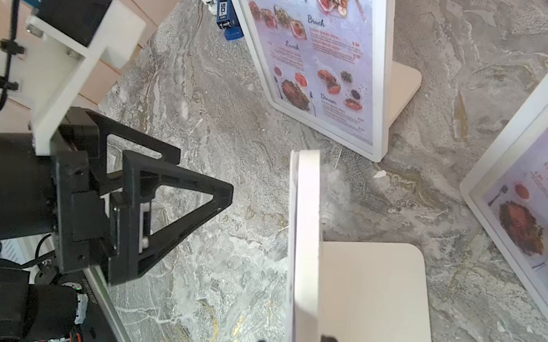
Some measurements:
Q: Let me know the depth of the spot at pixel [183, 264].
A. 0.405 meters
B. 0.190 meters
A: A. 0.405 meters
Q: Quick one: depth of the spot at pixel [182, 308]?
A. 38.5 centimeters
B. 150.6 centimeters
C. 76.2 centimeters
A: A. 38.5 centimeters
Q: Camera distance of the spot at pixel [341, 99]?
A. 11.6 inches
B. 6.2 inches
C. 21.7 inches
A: A. 11.6 inches
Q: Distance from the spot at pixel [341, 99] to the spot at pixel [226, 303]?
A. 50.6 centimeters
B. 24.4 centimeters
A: B. 24.4 centimeters
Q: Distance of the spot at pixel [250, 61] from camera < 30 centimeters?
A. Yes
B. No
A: B. No
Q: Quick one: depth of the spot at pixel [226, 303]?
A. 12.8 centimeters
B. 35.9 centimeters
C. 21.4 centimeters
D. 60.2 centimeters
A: B. 35.9 centimeters
